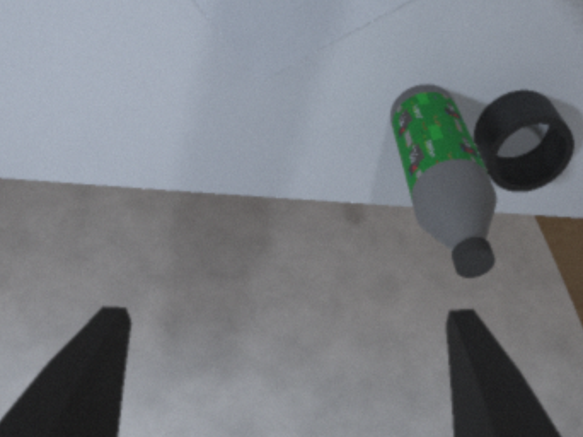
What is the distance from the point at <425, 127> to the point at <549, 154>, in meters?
0.172 m
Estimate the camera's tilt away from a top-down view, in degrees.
44 degrees
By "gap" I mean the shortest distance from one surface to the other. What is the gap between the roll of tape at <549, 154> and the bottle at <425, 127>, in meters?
0.025 m
